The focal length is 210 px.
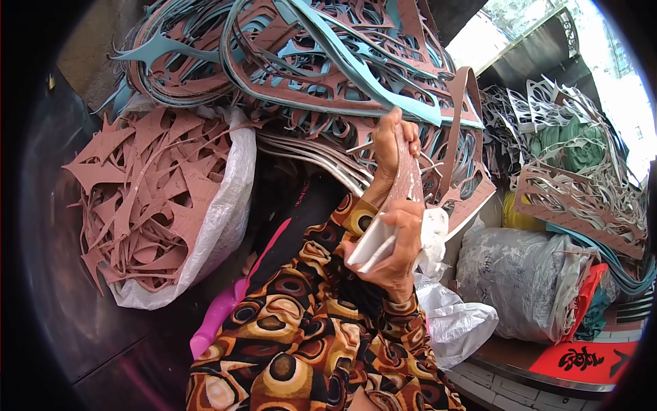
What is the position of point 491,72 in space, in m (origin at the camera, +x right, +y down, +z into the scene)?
(1.107, -1.023, 1.023)

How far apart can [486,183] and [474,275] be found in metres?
0.40

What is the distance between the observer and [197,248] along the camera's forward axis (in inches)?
10.70

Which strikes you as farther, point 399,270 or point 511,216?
point 511,216

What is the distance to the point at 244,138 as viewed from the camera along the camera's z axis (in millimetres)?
354

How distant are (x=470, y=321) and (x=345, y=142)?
1.822 feet

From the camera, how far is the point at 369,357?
209 millimetres

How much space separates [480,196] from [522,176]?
0.24 metres

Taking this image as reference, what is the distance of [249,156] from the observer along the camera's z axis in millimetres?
359

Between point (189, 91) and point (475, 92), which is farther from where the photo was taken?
point (475, 92)

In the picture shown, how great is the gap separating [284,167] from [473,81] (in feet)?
2.49

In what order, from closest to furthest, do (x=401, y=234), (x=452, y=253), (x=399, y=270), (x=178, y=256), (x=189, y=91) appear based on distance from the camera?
(x=401, y=234) → (x=399, y=270) → (x=189, y=91) → (x=178, y=256) → (x=452, y=253)

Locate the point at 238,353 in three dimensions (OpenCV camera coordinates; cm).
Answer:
(-9.2, 12.5, 13.5)

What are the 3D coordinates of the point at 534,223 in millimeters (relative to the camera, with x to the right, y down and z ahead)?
(974, 73, 744)

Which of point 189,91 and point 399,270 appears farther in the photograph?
point 189,91

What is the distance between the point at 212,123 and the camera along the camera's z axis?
1.291 ft

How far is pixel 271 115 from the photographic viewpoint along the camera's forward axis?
0.47 m

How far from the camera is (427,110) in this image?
47.8 centimetres

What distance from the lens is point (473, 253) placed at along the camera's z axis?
2.784 feet

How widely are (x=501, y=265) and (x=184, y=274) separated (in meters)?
0.99

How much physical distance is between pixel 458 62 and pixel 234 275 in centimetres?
225.7

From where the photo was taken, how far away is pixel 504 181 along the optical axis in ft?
3.66

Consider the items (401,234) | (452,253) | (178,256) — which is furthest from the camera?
(452,253)
